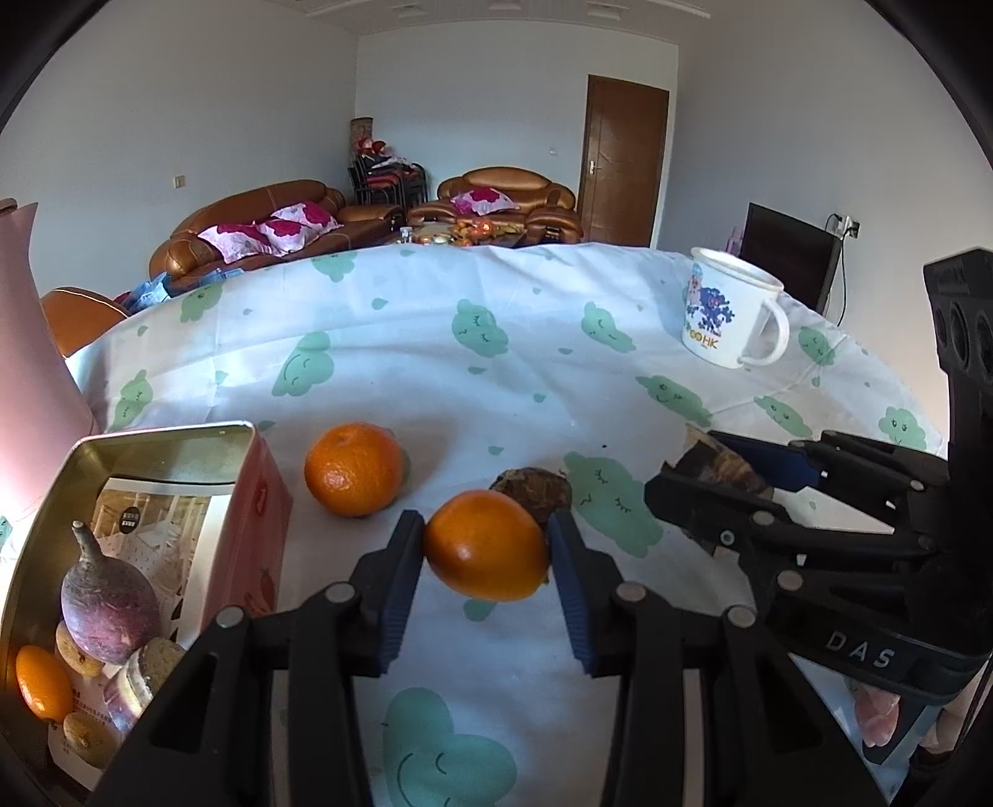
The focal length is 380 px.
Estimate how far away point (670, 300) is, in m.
0.369
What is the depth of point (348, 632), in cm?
6.8
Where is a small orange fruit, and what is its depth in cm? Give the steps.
Pixel: (484, 544)
Opposite edges: (450, 587), (526, 510)
Size in the image = sqrt((526 - 450)^2 + (587 - 510)^2) = 108 px
Actual size ≈ 3.2 cm
Distance = focal length * actual size / size in the image = 380 * 3.2 / 108 = 11.3 cm
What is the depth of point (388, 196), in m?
3.272
